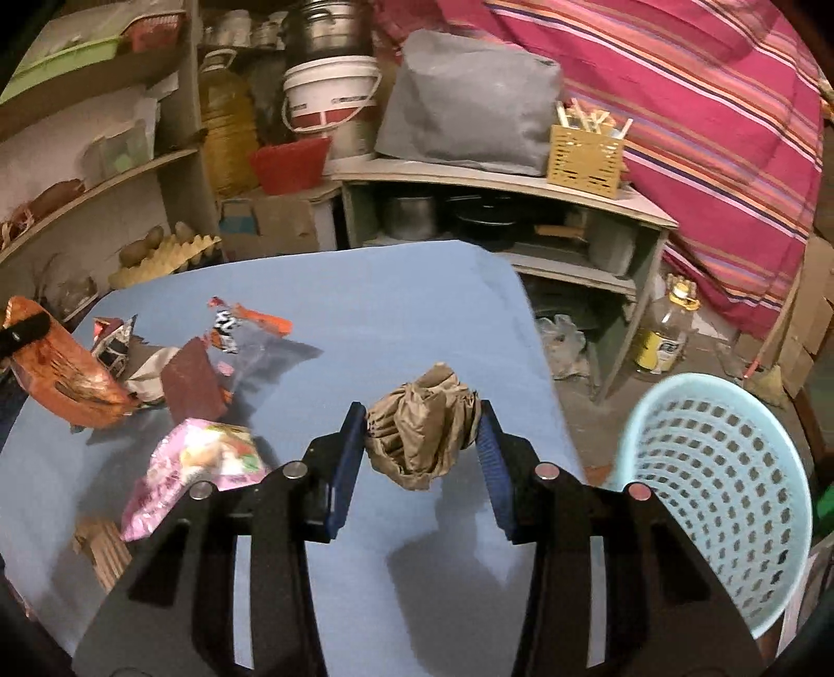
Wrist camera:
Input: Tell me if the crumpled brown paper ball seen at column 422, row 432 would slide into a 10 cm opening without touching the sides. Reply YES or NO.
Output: YES
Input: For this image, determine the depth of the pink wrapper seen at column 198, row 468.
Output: 14.8 cm
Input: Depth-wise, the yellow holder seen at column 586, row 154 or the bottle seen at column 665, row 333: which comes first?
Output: the yellow holder
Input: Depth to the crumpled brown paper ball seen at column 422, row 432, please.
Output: 10.8 cm
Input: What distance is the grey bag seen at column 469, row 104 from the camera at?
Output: 57.2 cm
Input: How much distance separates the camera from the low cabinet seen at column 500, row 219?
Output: 70.6 cm
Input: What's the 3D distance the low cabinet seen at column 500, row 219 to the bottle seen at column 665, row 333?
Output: 63.1 cm
